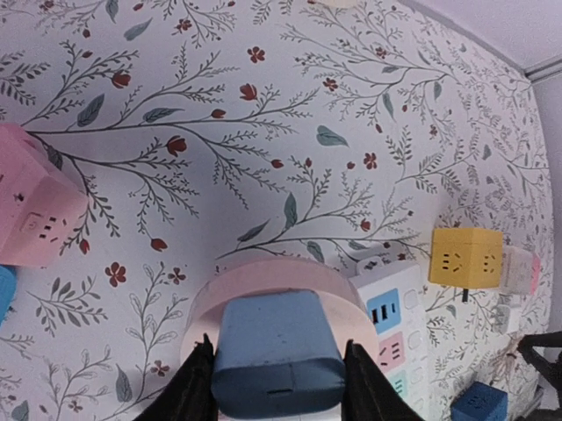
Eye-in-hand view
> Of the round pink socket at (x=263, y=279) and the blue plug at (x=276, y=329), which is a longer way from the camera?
The round pink socket.
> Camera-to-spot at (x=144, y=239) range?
Roughly 20.0 centimetres.
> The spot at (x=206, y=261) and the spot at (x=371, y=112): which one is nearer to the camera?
The spot at (x=206, y=261).
